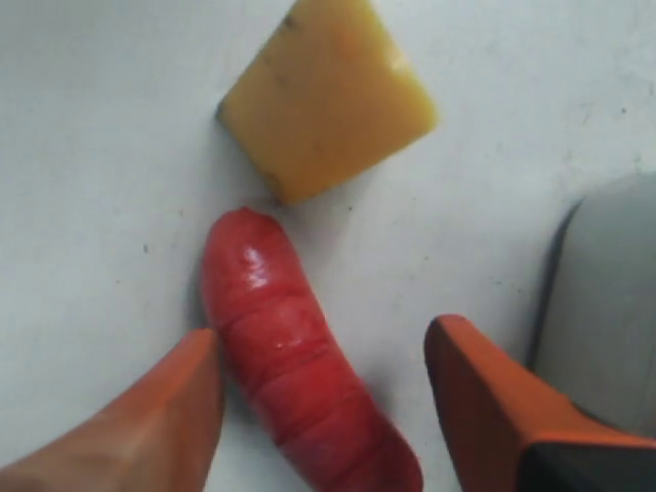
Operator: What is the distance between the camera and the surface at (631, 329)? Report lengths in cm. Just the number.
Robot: 12.5
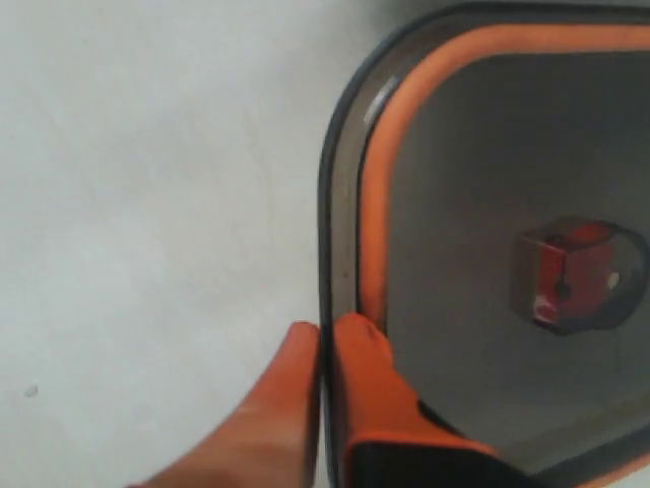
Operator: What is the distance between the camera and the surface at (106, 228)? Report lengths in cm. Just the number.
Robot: 16.8
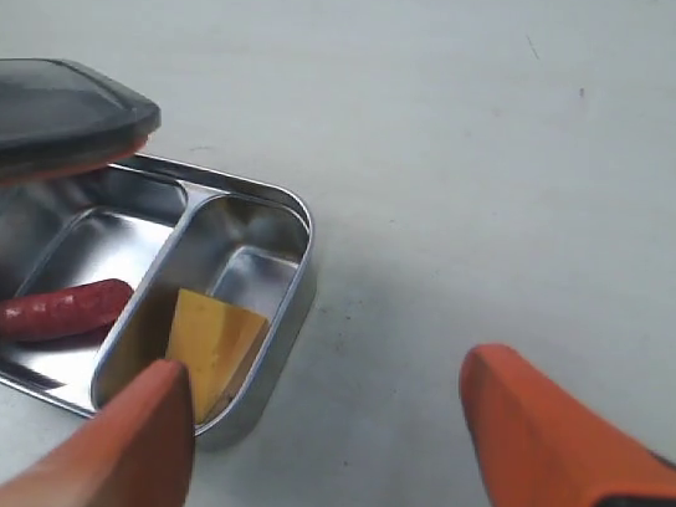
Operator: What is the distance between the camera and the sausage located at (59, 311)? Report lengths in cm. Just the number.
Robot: 36.4
